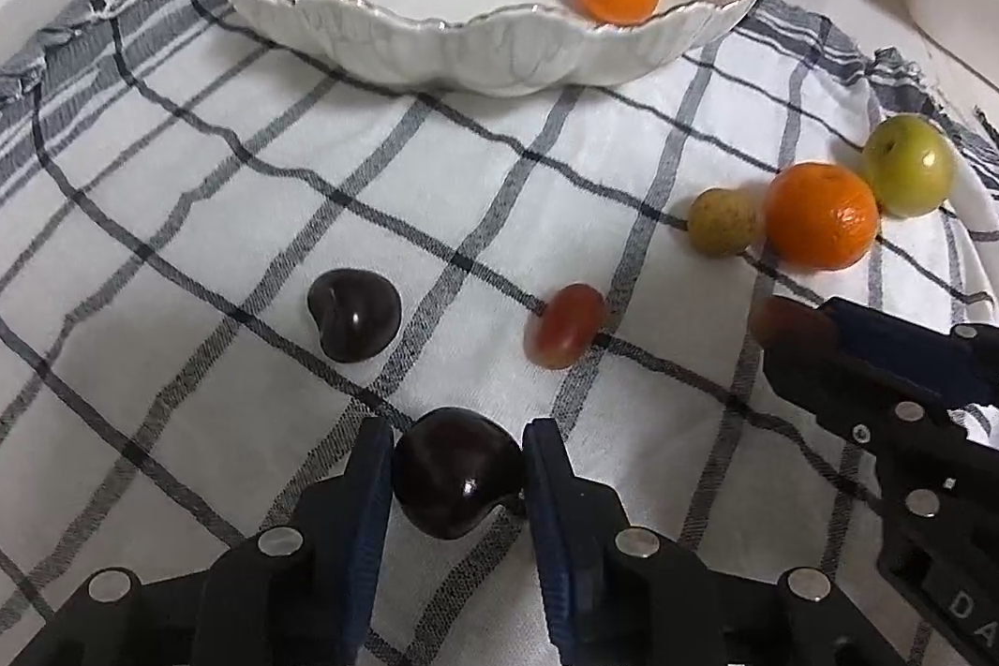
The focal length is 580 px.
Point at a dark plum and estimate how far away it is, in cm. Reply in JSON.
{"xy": [454, 485], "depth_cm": 11.0}
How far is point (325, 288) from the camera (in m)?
0.17
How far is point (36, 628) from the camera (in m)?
0.12
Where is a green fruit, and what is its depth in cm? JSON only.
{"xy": [909, 163], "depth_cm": 19.1}
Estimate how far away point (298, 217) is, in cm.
20.5
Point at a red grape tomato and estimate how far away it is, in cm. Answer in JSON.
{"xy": [567, 322], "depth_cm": 17.0}
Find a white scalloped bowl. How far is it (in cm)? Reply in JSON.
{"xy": [464, 55], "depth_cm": 18.4}
